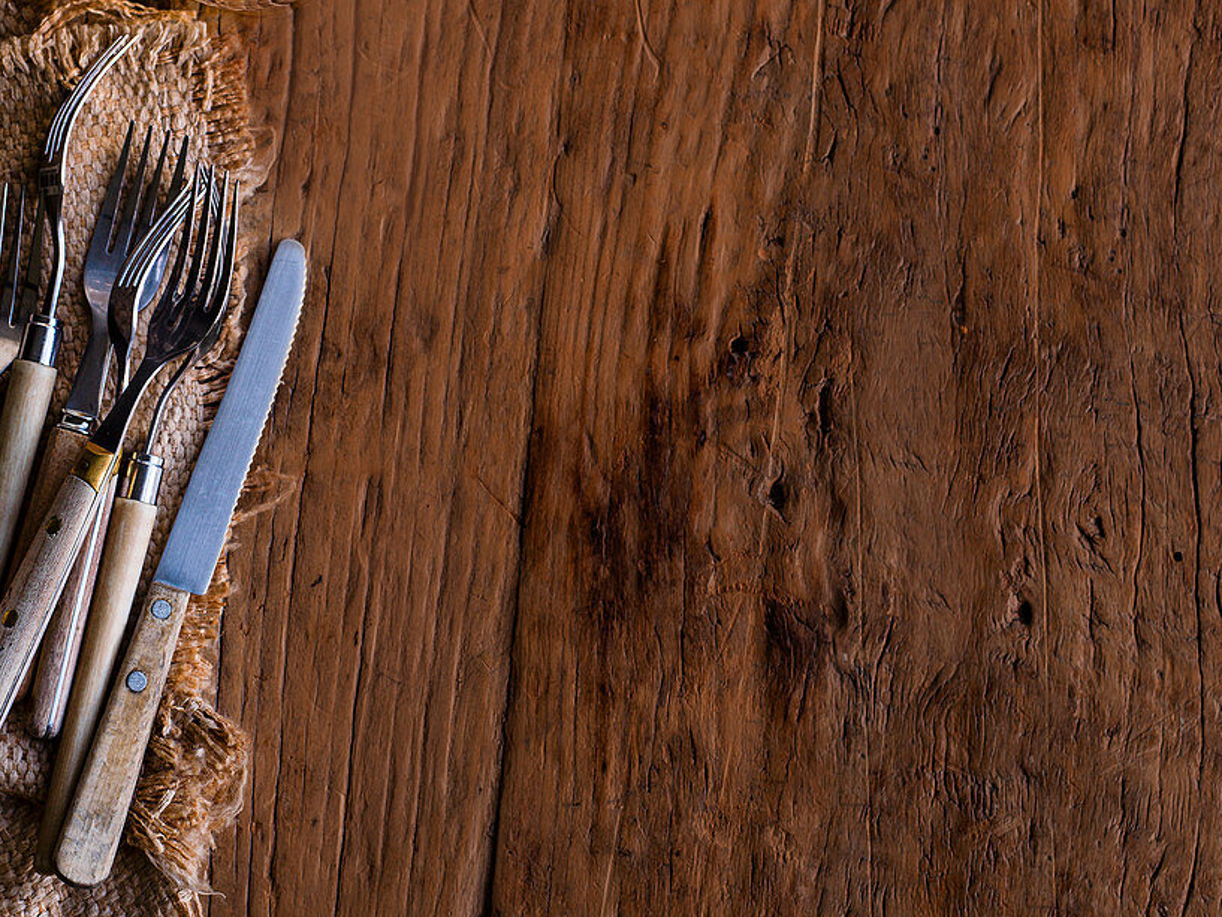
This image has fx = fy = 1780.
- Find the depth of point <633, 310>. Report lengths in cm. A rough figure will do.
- 56 cm
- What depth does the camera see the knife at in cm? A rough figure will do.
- 53 cm
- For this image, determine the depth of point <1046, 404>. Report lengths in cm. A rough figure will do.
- 56 cm
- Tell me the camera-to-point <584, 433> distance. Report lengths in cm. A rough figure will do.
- 56 cm
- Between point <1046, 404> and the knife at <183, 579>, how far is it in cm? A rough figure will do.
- 27 cm
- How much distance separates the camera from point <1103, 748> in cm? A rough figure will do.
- 56 cm
